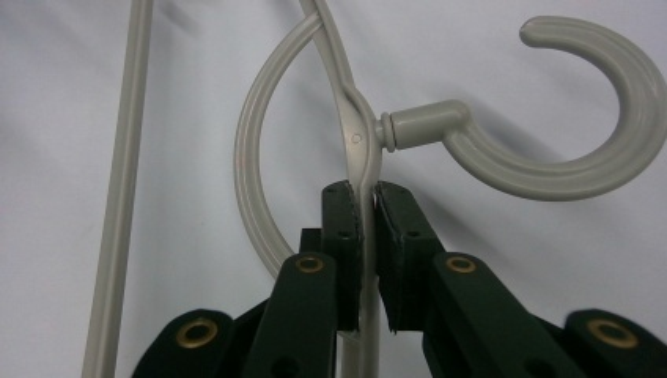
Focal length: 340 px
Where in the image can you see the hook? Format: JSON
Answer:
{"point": [570, 180]}
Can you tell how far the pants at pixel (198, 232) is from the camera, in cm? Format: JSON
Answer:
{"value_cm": null}
